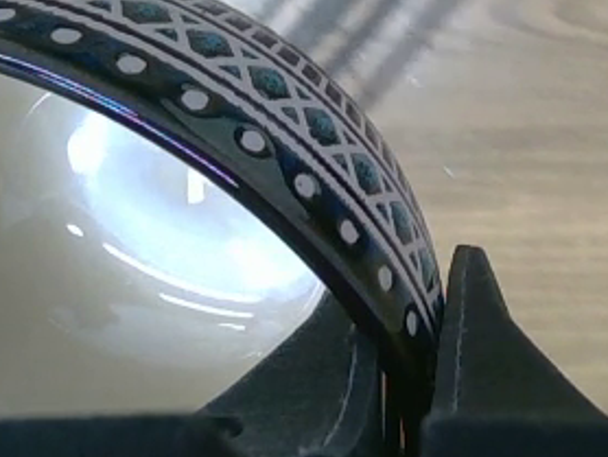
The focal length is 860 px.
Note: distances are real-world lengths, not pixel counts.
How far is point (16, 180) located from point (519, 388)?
0.362ft

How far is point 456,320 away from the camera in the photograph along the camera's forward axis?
0.11 metres

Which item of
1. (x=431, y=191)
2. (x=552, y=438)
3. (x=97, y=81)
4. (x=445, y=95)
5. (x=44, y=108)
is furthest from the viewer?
(x=431, y=191)

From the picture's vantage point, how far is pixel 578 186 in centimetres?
30.1

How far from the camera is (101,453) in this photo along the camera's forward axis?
3.6 cm

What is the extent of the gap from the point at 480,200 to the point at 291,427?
249mm

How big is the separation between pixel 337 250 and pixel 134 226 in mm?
80

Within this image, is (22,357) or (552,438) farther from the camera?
(22,357)

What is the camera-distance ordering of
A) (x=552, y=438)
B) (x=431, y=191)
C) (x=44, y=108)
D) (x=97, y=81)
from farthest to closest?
(x=431, y=191) > (x=44, y=108) > (x=97, y=81) > (x=552, y=438)

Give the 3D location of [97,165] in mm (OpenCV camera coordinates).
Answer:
(-37, -12, 166)

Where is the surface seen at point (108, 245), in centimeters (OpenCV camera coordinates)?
(-3.6, 0.3, 17.2)

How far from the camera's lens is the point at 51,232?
0.17 meters

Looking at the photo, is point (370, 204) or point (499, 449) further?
point (370, 204)

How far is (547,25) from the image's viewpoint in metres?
0.27

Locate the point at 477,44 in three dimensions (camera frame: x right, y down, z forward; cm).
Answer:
(5.9, -6.2, 28.4)

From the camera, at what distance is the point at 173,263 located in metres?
0.17

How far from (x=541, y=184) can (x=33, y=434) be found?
0.938ft

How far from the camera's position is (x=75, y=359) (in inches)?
6.77

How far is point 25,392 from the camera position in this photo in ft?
0.56

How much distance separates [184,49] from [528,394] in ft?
0.19

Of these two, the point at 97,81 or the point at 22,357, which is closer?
the point at 97,81

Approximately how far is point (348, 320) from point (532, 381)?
29 millimetres

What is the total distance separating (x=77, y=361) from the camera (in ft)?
0.56
